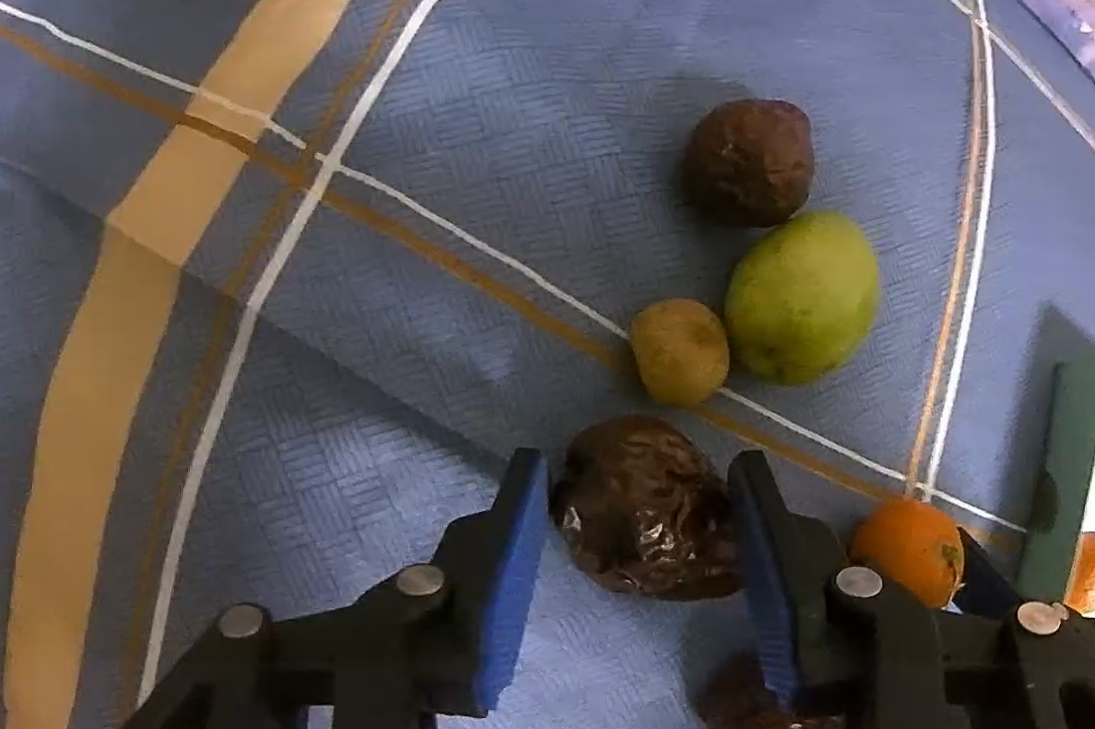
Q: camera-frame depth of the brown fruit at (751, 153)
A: roughly 14.2 cm
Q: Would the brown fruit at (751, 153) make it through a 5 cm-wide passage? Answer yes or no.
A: yes
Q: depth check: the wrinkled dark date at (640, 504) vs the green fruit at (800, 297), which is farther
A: the green fruit
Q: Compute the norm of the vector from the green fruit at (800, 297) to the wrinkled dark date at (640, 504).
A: roughly 5.8 cm
